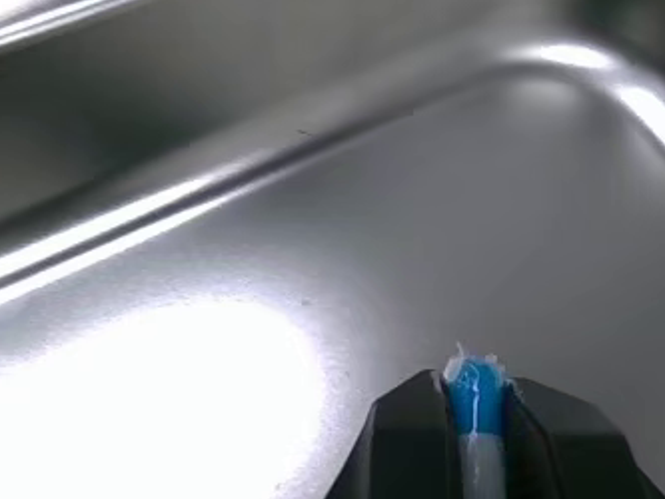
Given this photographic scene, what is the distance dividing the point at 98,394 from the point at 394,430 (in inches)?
1.81

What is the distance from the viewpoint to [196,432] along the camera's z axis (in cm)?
10.2

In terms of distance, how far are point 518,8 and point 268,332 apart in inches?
2.71

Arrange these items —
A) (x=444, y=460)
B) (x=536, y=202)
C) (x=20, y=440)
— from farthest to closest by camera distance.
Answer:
(x=536, y=202)
(x=20, y=440)
(x=444, y=460)

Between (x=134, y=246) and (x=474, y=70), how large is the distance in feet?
0.206

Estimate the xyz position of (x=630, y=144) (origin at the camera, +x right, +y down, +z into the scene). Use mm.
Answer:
(49, -17, 127)

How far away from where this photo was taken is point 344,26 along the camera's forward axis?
4.79 inches

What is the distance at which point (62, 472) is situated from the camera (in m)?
0.099

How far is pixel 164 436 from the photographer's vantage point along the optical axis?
10.2cm

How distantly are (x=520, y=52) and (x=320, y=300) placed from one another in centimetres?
5.7

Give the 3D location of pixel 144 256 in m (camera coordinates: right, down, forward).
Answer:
(-0.027, 0.001, 0.117)

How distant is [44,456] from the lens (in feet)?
0.330

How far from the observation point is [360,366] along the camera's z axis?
0.107 meters

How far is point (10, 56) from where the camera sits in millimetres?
104

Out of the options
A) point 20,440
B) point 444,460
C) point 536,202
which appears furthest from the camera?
point 536,202

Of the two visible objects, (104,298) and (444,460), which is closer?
(444,460)

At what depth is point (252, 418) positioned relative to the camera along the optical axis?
0.339 feet

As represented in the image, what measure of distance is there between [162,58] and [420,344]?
0.052 metres

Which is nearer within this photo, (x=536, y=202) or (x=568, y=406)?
(x=568, y=406)

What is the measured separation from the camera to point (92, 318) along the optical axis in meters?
0.111

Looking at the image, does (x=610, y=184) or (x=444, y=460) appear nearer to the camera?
(x=444, y=460)

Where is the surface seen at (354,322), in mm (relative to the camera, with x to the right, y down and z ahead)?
(3, 11, 111)

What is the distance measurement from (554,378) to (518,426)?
0.078 feet
